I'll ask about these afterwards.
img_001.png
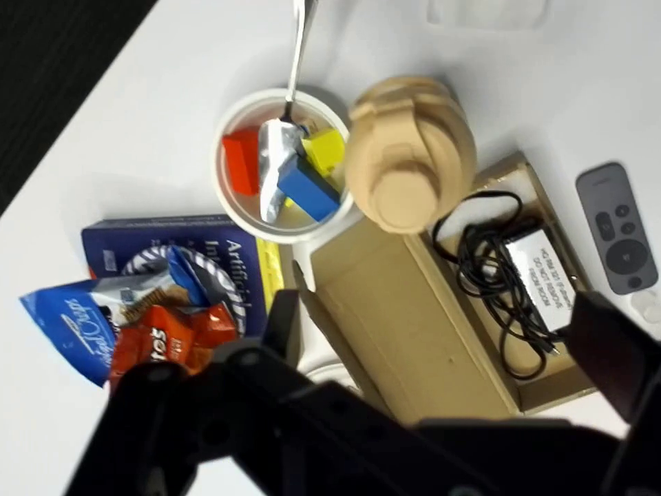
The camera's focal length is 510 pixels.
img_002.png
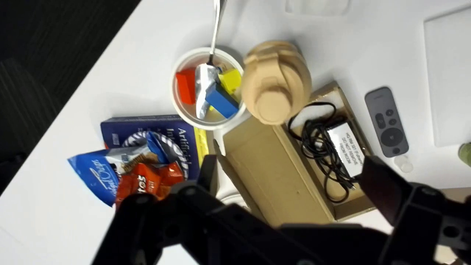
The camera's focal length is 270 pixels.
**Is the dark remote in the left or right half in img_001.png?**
right

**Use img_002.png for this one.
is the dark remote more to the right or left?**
right

